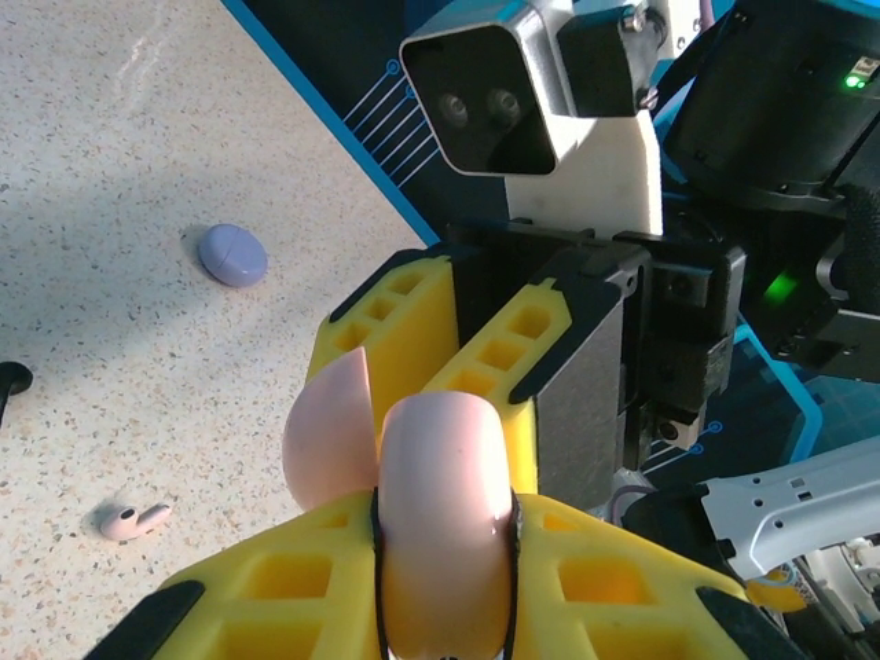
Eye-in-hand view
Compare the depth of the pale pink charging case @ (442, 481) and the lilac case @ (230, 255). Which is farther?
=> The lilac case.
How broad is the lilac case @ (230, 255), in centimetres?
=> 4.8 cm.
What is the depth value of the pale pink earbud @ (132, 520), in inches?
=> 9.5 in.
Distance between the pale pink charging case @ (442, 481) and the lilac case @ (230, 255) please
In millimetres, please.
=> 341 mm.
